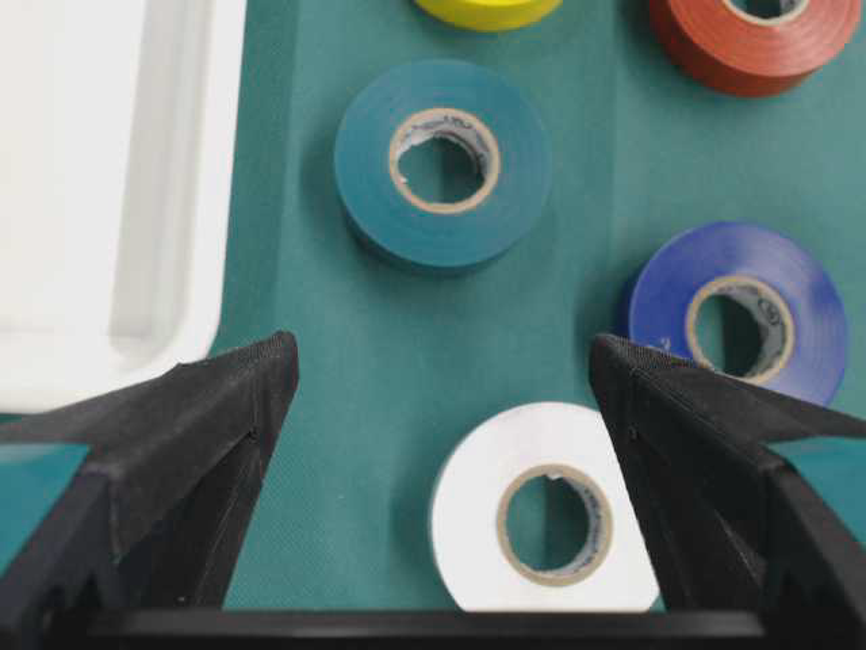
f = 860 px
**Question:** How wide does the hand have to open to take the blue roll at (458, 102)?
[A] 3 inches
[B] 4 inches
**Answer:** [A]

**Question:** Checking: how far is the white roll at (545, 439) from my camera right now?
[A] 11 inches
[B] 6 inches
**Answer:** [A]

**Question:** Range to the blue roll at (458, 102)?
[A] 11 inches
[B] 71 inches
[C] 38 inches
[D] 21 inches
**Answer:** [A]

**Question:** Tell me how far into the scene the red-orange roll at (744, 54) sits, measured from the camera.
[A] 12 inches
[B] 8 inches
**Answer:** [A]

